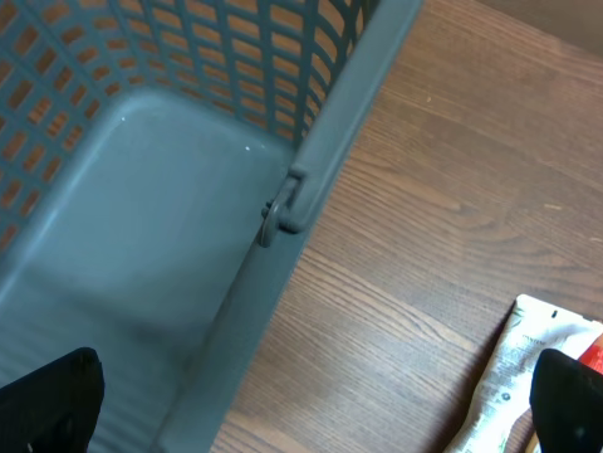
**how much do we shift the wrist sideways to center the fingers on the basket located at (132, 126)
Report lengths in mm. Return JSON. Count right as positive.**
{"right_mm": -187}

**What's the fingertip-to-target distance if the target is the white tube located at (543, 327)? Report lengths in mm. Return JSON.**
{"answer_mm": 345}

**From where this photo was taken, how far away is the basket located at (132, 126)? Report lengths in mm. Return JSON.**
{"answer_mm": 422}

